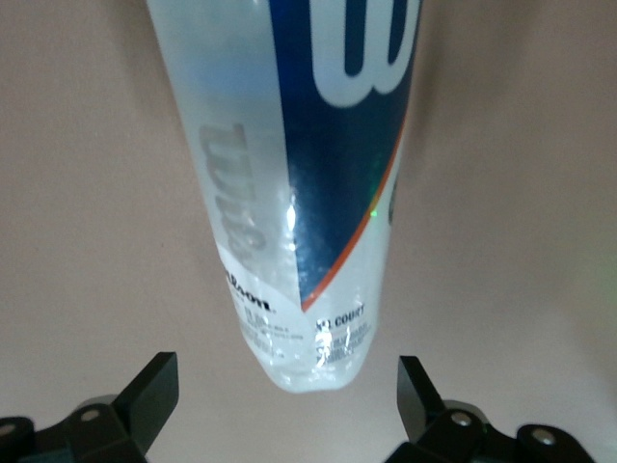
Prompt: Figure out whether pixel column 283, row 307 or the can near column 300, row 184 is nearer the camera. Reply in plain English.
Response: Looking at the can near column 300, row 184 and pixel column 283, row 307, the camera sits closer to the can near column 300, row 184.

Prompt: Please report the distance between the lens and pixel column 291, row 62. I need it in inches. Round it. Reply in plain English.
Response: The estimated depth of pixel column 291, row 62 from the camera is 3 in.

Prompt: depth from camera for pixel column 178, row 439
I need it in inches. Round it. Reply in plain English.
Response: The z-distance from the camera to pixel column 178, row 439 is 16 in.

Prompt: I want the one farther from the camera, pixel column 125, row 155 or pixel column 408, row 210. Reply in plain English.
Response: Ranking pixel column 125, row 155 and pixel column 408, row 210 by depth, the farther comes out as pixel column 408, row 210.

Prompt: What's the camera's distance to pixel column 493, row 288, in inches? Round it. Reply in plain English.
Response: Pixel column 493, row 288 lies at roughly 10 in from the camera.

